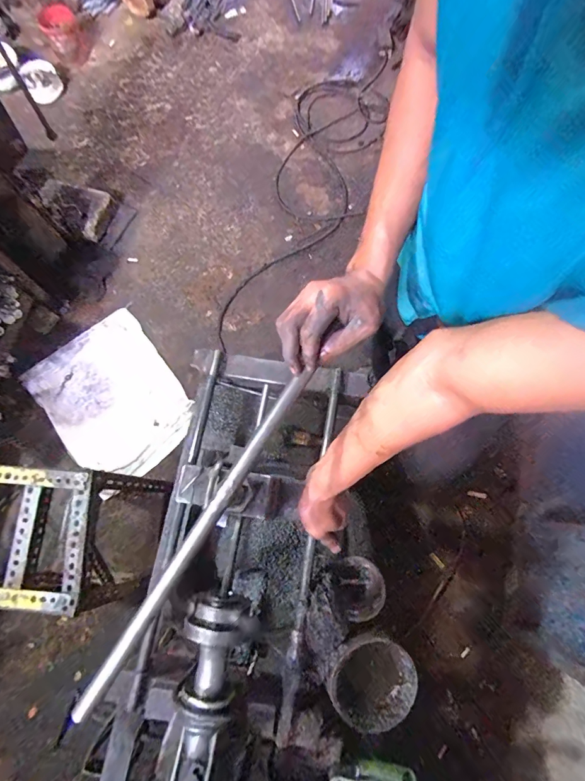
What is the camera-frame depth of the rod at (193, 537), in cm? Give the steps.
Opposite edges: (307, 370), (73, 724)
True size across the line of sight ~ 42.8 cm
Size in the image = sqrt((307 - 73)**2 + (724 - 370)**2) = 424 px
Focal length ~ 380 px
Depth = focal length * true size / size in the image = 380 * 42.8 / 424 = 38.4 cm
